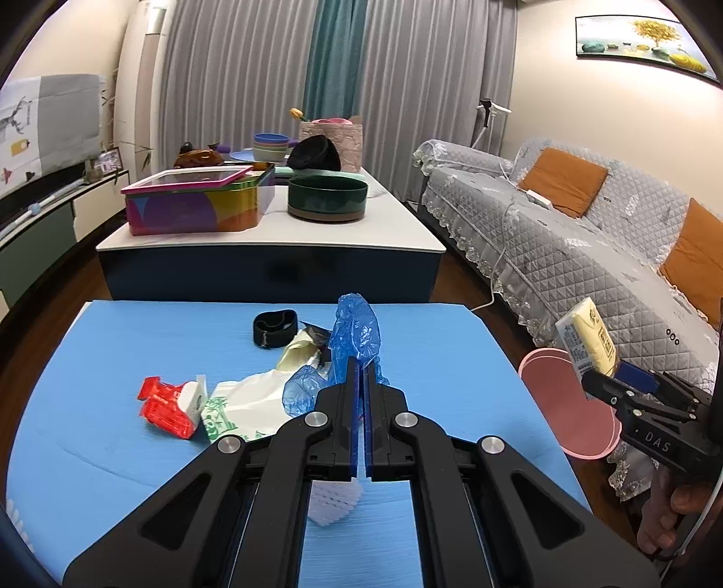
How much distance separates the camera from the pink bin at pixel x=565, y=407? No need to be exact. 44cm
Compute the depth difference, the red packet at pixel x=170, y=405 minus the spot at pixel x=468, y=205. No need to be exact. -99cm
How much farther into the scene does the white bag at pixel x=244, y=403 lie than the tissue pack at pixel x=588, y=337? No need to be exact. 5cm
